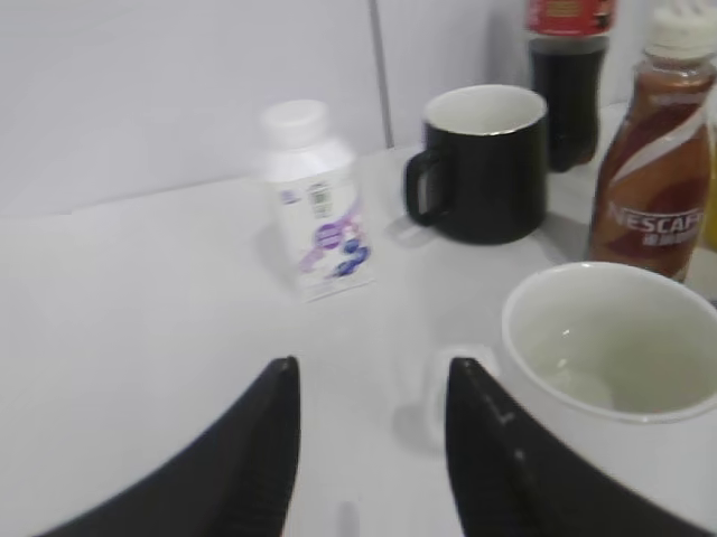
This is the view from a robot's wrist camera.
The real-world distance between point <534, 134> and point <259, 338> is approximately 217 millimeters.
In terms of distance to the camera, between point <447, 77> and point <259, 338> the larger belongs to point <447, 77>.
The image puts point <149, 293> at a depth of 394 millimeters.
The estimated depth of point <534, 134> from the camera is 354 millimeters.
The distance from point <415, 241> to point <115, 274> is 226 millimeters.
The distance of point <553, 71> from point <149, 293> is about 336 millimeters.
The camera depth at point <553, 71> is 409 millimeters.
